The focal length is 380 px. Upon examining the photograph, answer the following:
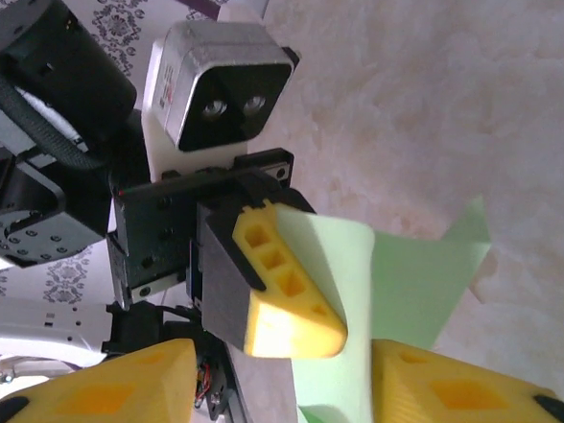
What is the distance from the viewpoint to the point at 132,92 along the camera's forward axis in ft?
0.671

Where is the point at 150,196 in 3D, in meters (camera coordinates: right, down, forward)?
(-0.052, -0.006, 0.147)

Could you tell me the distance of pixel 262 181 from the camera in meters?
0.171

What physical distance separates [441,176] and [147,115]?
0.179m

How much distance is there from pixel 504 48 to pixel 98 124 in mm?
228

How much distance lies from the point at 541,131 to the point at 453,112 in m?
0.059

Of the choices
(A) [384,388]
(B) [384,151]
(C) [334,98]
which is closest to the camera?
(A) [384,388]

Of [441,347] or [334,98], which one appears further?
[334,98]

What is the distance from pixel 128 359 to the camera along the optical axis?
0.078 m

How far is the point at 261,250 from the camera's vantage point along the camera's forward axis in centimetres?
14.2

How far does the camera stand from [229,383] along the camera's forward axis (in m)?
0.447

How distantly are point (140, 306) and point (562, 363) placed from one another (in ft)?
1.451

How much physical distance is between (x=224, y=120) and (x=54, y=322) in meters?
0.378

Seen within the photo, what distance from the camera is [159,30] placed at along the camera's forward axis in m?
0.619

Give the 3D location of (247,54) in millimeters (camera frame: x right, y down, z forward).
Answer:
(-12, -54, 130)

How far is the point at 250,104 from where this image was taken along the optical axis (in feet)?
0.484

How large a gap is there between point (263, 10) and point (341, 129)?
0.378 metres

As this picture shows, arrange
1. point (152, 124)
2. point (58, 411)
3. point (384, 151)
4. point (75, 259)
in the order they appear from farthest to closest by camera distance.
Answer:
point (75, 259)
point (384, 151)
point (152, 124)
point (58, 411)

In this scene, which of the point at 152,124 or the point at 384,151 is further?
the point at 384,151

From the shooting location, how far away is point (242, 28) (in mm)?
136

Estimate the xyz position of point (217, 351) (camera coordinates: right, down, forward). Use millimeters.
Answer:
(-84, 182, 488)

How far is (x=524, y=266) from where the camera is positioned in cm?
18.5

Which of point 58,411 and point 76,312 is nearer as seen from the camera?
point 58,411
